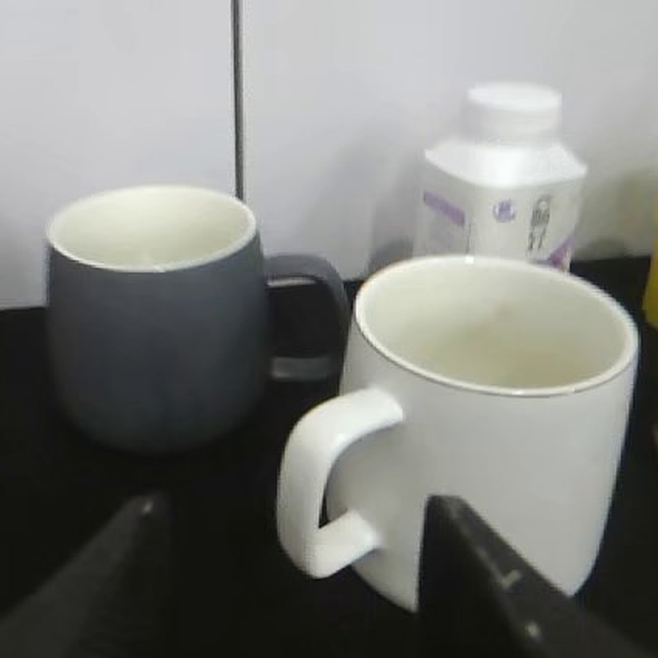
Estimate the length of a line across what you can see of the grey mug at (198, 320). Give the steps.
Physical size ≈ 10.6 cm
Edges: (198, 188), (198, 443)
Size in pixels = 443 - 188 = 255 px
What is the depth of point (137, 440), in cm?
28.7
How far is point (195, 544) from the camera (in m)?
0.257
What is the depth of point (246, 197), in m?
0.387
